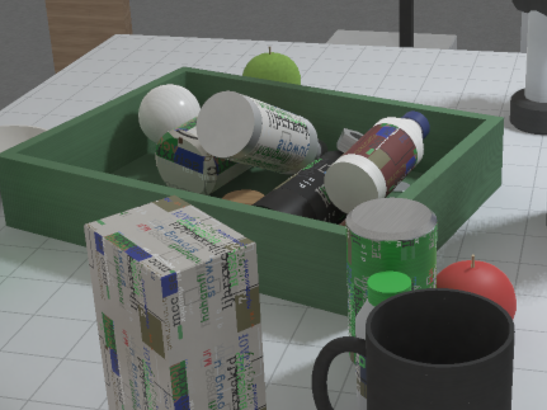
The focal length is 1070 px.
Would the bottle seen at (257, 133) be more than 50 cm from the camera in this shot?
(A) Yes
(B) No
A
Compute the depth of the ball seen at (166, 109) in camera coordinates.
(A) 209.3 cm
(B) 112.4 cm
B
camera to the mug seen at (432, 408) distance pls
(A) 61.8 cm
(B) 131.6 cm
A
